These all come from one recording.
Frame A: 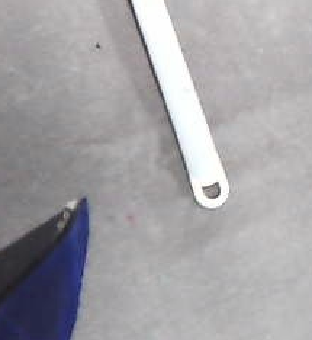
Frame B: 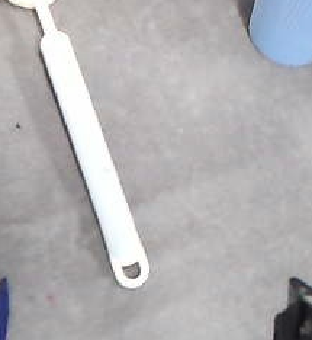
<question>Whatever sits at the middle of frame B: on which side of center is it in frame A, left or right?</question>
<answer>right</answer>
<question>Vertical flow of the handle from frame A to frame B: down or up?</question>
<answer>down</answer>
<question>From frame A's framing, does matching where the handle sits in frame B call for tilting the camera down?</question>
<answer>no</answer>
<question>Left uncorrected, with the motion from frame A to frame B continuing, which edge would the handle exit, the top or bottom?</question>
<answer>bottom</answer>
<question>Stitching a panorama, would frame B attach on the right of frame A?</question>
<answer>yes</answer>
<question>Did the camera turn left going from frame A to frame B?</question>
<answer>no</answer>
